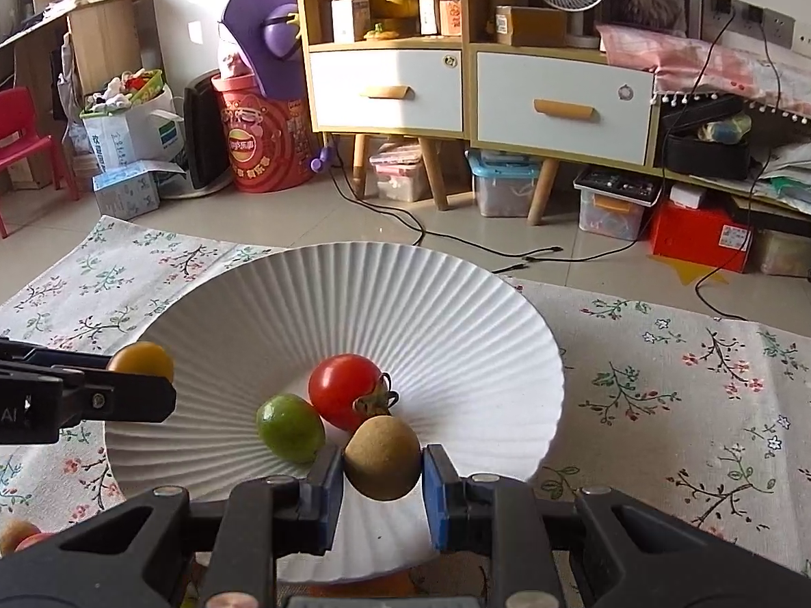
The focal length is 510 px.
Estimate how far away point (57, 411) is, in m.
0.117
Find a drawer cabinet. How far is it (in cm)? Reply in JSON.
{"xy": [486, 87], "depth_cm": 92.6}
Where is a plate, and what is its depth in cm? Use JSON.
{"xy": [495, 312], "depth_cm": 25.4}
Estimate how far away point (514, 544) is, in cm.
7.4
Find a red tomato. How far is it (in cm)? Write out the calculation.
Location: (346, 391)
Opposite edges: (315, 408), (383, 372)
Size in pixels = √((383 − 315)² + (408 − 372)²) = 77 px
True size ≈ 3.4 cm
Distance = focal length × true size ÷ size in pixels = 510 × 3.4 ÷ 77 = 22.5 cm
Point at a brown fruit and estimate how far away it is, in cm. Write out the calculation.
Location: (383, 457)
Opposite edges: (382, 415), (382, 499)
Size in pixels = 499 − 415 = 84 px
True size ≈ 2.5 cm
Distance = focal length × true size ÷ size in pixels = 510 × 2.5 ÷ 84 = 15.2 cm
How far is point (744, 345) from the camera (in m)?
0.260
